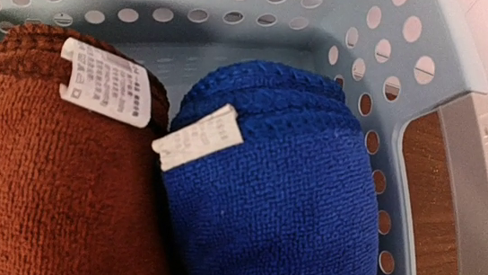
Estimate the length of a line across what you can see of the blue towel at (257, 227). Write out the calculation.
Physical span ≈ 5.0 cm
Opposite edges: (177, 246), (376, 200)
Span in pixels = √((376 − 177)² + (246 − 200)²) = 204 px
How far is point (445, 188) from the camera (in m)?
0.166
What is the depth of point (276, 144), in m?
0.064
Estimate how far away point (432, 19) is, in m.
0.074
